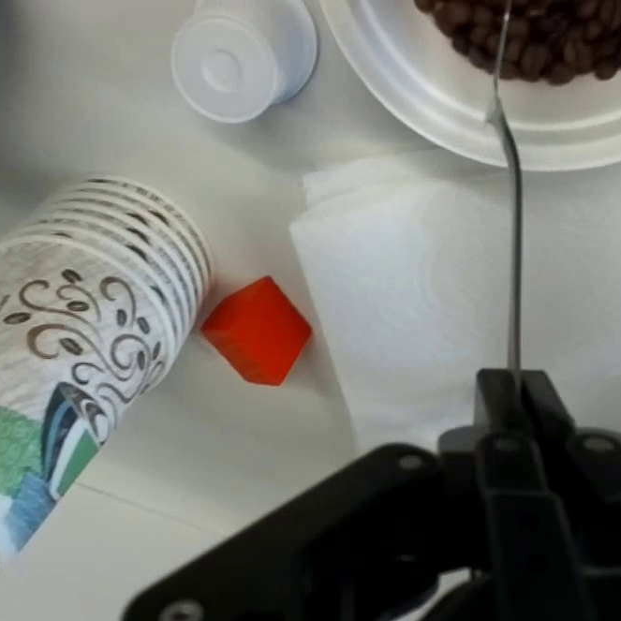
The estimated depth of the red block at (256, 331) from the camera is 13.3 inches.
Side to side, the width of the red block at (256, 331) is about 1.9 inches.
